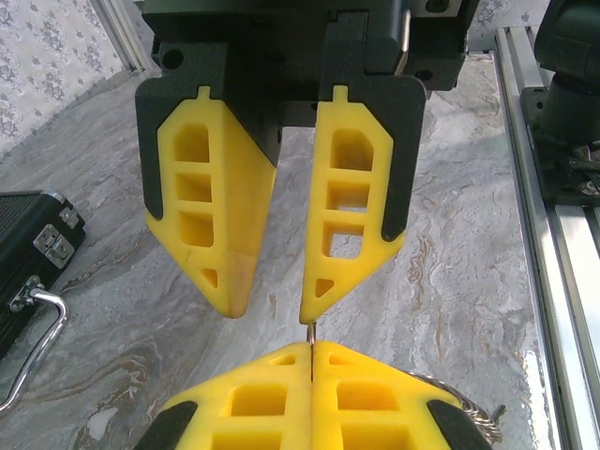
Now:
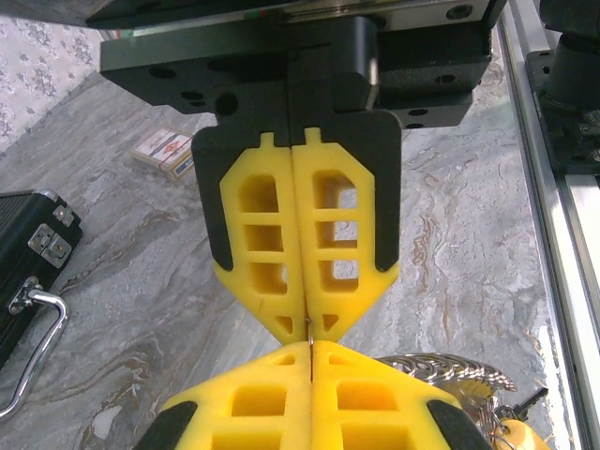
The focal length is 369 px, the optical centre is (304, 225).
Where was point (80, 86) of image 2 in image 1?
[88, 92]
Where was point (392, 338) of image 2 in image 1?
[386, 353]
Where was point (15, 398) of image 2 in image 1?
[11, 395]
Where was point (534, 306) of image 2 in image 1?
[523, 327]
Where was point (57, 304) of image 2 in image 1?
[58, 304]
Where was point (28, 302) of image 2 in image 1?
[29, 300]
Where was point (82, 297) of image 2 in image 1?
[82, 299]
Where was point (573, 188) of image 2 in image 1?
[562, 218]
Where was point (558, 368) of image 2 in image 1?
[544, 388]
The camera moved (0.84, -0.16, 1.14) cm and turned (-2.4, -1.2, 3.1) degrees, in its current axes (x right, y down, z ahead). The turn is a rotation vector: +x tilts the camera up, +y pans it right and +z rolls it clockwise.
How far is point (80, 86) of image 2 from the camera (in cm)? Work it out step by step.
In image 1: (88, 92)
Lens distortion: small
Without the rotation = (88, 92) rotated by (2.4, 1.2, -3.1) degrees = (88, 88)
Disparity in x = 88 - 80 = 8 px, too small to triangulate
Depth by eye ≈ 68.7 cm
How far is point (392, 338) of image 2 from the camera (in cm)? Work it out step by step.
In image 1: (386, 353)
Lens distortion: small
Without the rotation = (386, 353) rotated by (2.4, 1.2, -3.1) degrees = (399, 332)
Disparity in x = 399 - 392 = 7 px, too small to triangulate
Depth by eye ≈ 25.3 cm
